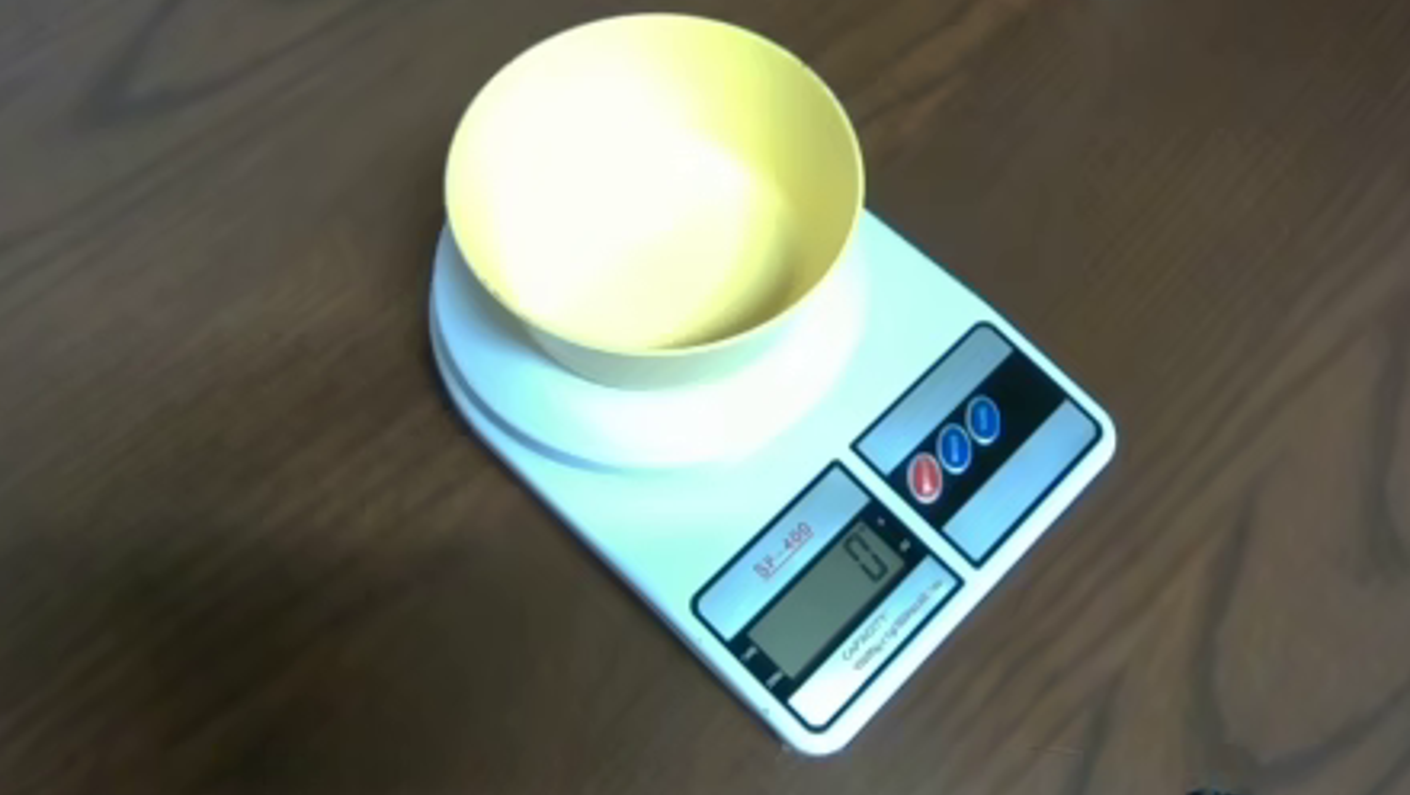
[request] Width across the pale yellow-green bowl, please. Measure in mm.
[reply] ~112 mm
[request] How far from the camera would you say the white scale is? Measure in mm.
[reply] ~325 mm
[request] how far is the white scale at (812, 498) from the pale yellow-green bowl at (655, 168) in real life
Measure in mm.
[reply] ~118 mm
